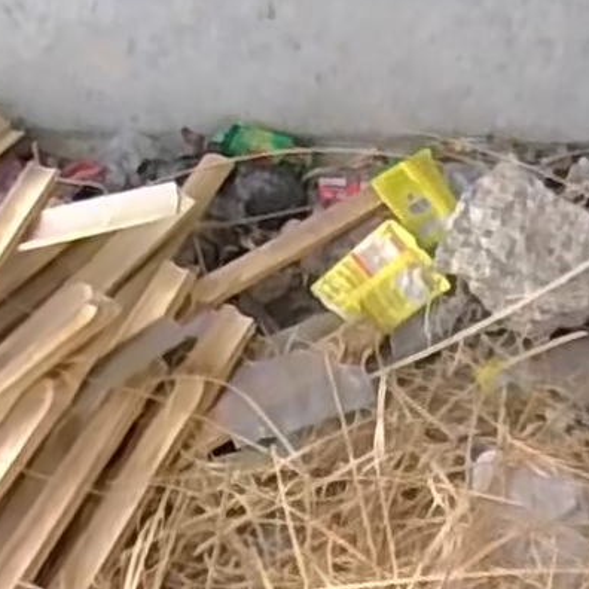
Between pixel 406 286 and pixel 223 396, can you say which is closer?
pixel 223 396

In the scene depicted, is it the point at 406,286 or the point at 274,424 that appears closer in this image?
the point at 274,424

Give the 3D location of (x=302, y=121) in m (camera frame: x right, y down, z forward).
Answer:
(0.010, -0.200, 1.220)

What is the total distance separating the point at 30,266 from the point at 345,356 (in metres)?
0.319

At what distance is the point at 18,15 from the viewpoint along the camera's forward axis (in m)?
1.143

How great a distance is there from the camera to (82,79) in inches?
47.23

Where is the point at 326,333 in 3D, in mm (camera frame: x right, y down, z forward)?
(33, 40, 1099)

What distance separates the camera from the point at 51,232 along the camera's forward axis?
1009 mm

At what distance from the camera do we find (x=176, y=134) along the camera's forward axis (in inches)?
48.81

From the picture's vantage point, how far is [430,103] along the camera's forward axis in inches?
46.99

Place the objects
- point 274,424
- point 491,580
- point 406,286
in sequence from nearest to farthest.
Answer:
point 491,580 < point 274,424 < point 406,286

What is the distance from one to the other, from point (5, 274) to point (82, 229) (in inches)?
3.24

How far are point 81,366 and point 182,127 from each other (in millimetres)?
390

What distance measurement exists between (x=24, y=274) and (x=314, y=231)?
0.318 meters

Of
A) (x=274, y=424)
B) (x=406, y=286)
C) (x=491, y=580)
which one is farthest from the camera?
(x=406, y=286)

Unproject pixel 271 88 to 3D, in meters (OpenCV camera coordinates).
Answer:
(-0.026, -0.233, 1.193)

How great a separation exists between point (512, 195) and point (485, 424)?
260mm

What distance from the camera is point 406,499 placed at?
3.186 ft

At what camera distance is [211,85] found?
1198 mm

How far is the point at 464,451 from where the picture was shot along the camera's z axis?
3.065 ft

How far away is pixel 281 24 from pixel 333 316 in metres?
0.319

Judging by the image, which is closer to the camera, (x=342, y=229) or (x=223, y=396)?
(x=223, y=396)

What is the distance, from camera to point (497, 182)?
43.96 inches
